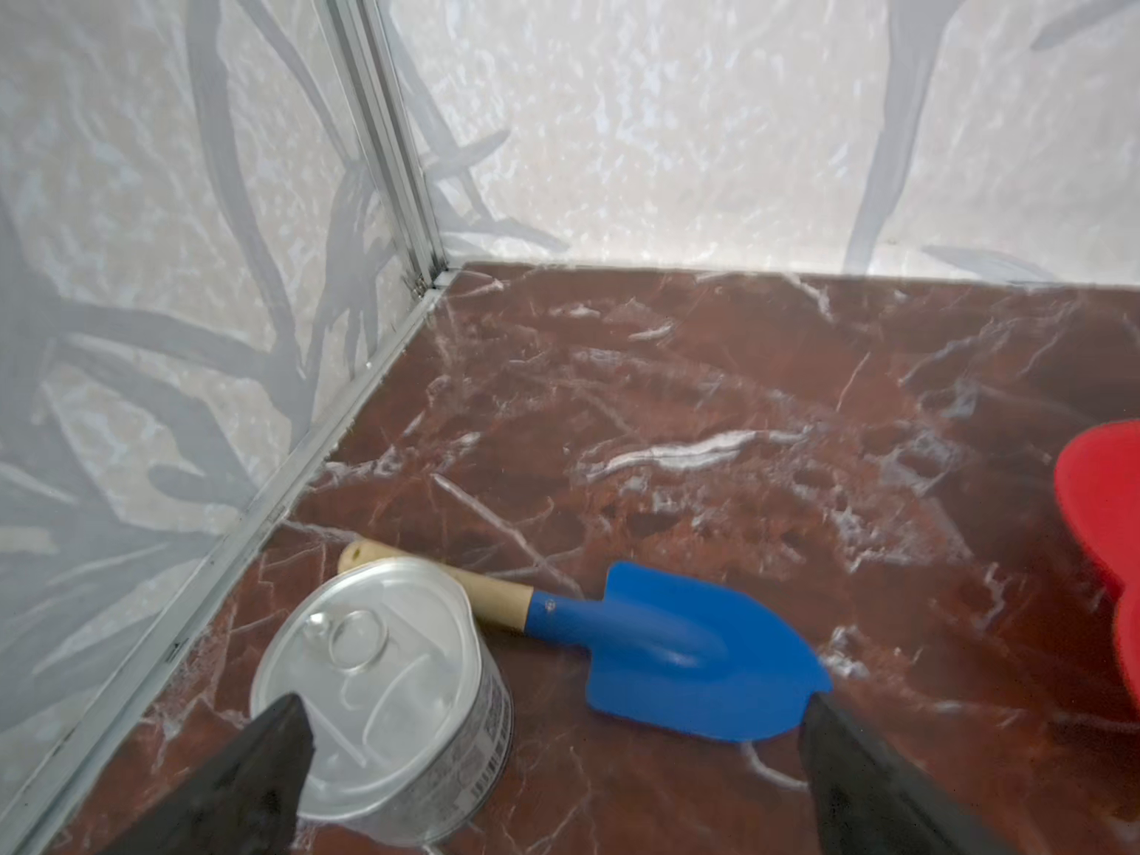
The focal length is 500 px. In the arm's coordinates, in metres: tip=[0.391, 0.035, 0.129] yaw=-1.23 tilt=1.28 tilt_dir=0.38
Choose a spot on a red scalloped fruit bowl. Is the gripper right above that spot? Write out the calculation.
Red scalloped fruit bowl: pixel (1135, 514)
Spot straight below the gripper: (585, 852)
Error right in the image ≈ 0.222 m
Error up in the image ≈ 0.087 m
Image right, in the arm's axes = (cos(yaw), sin(yaw)) = (cos(-1.23), sin(-1.23)) = (0.334, -0.942)
Image up, in the arm's axes = (-sin(yaw), cos(yaw)) = (0.942, 0.334)
Move = error right * image right + error up * image up = 0.222 * (0.334, -0.942) + 0.087 * (0.942, 0.334) = (0.156, -0.180) m
Goal = tip + move = (0.391, 0.035) + (0.156, -0.180) = (0.547, -0.145) m
Distance to move = sqrt(0.156^2 + (-0.180)^2) = 0.238 m
Lined up (within 0.02 m)? 0.238 >= 0.02, so no
